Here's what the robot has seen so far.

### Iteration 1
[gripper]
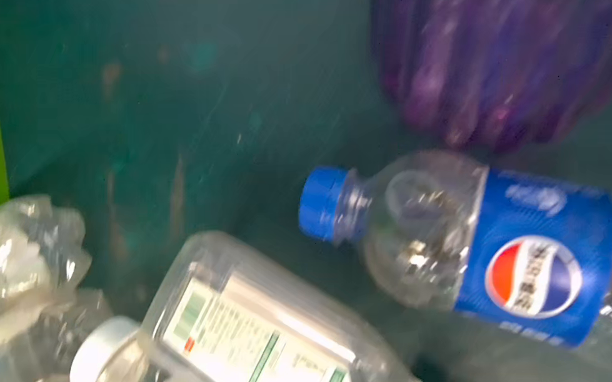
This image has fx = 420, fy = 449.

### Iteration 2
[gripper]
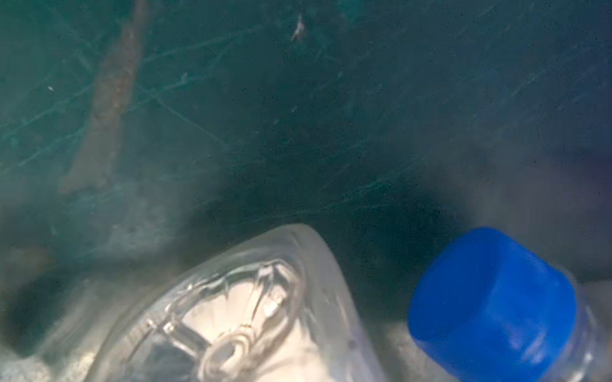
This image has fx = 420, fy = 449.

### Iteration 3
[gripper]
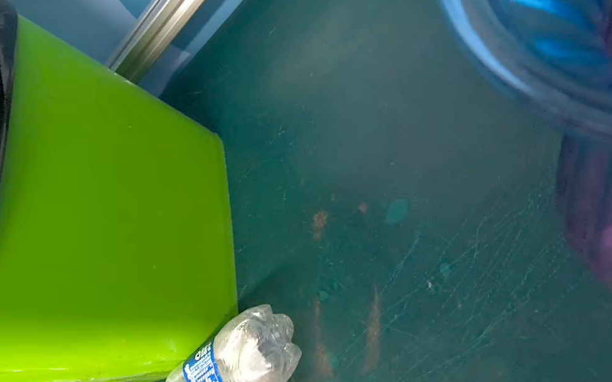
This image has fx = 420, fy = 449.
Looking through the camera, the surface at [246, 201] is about 41.6 centimetres away.
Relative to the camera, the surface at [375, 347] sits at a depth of 30.1 centimetres.
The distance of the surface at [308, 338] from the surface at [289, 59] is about 25.6 centimetres.
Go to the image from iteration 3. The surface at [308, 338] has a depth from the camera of 33.5 centimetres.
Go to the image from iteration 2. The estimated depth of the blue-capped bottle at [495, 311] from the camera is 8.2 centimetres.
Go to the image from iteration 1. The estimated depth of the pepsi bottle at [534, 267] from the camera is 14.5 centimetres.
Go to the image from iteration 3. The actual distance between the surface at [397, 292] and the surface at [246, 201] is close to 17.8 centimetres.
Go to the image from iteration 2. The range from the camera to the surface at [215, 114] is 11.3 centimetres.
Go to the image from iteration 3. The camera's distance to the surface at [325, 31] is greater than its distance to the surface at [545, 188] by 14.6 centimetres.
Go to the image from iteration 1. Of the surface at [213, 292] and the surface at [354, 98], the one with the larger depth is the surface at [354, 98].
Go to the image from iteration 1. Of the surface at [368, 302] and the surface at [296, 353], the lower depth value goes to the surface at [296, 353].
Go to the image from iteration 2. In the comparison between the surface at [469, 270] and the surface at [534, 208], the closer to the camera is the surface at [469, 270].
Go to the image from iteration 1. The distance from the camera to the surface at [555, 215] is 14.9 centimetres.
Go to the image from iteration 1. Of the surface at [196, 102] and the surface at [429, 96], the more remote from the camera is the surface at [196, 102].
